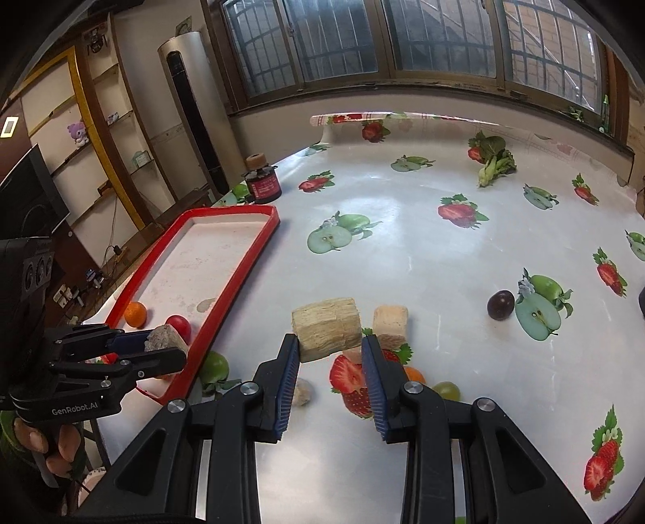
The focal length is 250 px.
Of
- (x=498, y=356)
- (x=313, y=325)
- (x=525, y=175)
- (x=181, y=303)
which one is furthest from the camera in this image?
(x=525, y=175)

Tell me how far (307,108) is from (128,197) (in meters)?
1.51

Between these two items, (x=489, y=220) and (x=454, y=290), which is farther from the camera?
(x=489, y=220)

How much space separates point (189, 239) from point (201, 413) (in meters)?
0.39

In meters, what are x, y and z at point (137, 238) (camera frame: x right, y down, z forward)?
(-1.554, -0.317, 1.562)

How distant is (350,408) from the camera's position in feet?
0.56

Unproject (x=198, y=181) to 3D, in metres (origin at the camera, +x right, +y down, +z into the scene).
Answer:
(-1.191, -0.873, 1.928)

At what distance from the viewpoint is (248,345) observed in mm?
230

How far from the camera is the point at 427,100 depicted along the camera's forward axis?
938 millimetres

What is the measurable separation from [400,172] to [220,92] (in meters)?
1.97

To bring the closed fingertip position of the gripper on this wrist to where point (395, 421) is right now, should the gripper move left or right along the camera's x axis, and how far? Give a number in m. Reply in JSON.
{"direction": "right", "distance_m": 0.019}

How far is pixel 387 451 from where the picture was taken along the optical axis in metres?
0.14

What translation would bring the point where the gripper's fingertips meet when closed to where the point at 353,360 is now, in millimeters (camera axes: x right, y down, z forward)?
(19, 32, 65)

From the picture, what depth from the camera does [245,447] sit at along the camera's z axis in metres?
0.05

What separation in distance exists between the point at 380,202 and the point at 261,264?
196 mm

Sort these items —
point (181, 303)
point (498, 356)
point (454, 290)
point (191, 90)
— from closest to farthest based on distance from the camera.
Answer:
1. point (498, 356)
2. point (454, 290)
3. point (181, 303)
4. point (191, 90)

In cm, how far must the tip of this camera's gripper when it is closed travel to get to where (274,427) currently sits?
6.9

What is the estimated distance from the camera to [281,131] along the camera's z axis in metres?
1.59

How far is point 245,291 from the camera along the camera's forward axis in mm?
284

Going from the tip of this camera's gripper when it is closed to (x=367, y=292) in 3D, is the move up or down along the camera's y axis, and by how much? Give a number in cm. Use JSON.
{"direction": "up", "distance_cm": 2.1}

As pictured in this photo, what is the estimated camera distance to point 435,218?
0.31 meters

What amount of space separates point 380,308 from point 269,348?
0.11 meters

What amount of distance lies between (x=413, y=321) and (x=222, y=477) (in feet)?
0.66

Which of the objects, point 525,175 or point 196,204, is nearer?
point 525,175

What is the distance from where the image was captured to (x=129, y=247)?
4.930 ft

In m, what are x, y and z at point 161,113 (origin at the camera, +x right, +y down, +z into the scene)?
(-1.392, -1.361, 1.370)

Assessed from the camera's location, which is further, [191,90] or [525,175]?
[191,90]
